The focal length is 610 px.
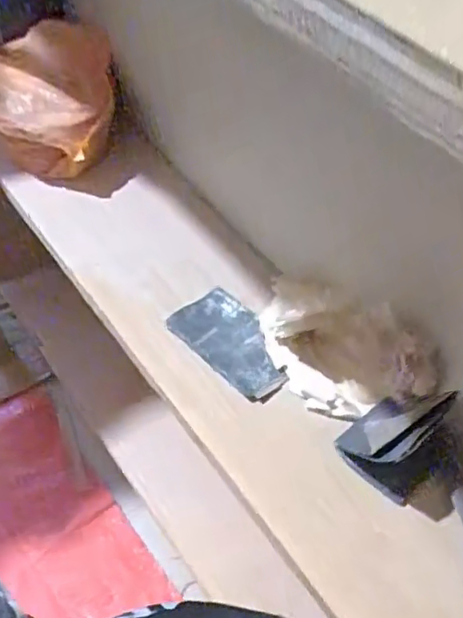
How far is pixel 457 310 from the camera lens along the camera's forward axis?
1.369ft

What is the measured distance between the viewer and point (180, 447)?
0.853 meters

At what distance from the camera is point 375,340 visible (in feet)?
1.540

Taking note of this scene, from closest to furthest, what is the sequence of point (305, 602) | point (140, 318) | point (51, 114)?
point (140, 318)
point (51, 114)
point (305, 602)

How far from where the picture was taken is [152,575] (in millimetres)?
871

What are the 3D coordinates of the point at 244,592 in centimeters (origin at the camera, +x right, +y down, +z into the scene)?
(1.8, 39.3, 79.4)

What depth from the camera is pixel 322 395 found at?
49.9 cm

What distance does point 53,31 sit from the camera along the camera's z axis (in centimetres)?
60.7

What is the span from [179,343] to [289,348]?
9.5cm

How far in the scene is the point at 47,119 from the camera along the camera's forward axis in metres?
0.620

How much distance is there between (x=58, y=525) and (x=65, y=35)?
660 mm

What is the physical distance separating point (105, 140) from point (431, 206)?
0.349 metres

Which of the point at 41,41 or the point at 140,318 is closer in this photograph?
the point at 140,318

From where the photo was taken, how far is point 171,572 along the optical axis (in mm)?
862

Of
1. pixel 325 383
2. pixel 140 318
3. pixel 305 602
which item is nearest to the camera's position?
pixel 325 383

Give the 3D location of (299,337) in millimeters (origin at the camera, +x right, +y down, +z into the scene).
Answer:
(58, 26, 519)

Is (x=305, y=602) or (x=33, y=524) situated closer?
(x=305, y=602)

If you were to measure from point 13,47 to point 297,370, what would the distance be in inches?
17.87

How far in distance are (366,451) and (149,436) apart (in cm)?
49.5

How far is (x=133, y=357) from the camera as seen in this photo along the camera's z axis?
1.750 feet

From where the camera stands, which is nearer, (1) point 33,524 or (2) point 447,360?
(2) point 447,360

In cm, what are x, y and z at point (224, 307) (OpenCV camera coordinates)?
(-0.6, 0.2, 56.1)

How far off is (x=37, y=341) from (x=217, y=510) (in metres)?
0.371
